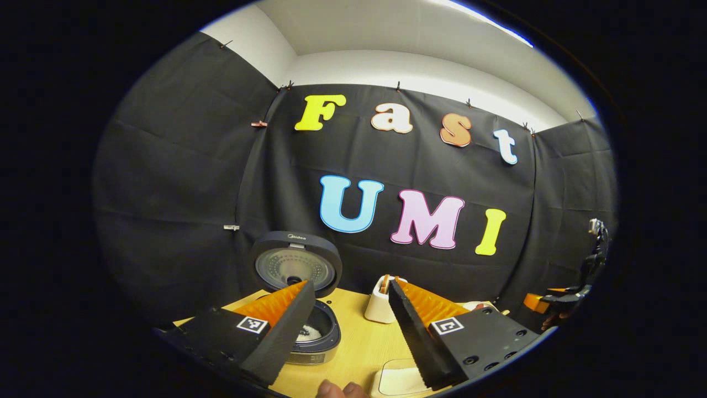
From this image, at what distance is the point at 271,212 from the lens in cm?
97.0

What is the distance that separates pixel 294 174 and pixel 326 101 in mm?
596

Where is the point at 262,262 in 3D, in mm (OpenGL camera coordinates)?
(-232, -166, -371)

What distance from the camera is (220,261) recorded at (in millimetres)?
759

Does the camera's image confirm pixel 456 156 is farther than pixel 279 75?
No

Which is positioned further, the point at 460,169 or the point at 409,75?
the point at 409,75

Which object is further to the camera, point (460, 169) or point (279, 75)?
point (279, 75)

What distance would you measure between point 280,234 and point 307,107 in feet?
3.429

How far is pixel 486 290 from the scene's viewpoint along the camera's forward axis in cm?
76.1

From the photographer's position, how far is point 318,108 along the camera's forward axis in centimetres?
99.7

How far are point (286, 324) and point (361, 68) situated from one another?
1616 mm

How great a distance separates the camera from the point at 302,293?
0.117 m

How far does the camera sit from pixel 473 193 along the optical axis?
828 millimetres

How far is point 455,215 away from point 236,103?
4.815ft

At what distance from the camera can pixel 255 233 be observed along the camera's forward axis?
3.115ft

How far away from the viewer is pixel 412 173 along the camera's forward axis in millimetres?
894

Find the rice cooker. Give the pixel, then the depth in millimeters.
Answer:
(310, 326), 396 millimeters

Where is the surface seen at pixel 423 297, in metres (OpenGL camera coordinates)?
(0.048, -0.079, -0.107)
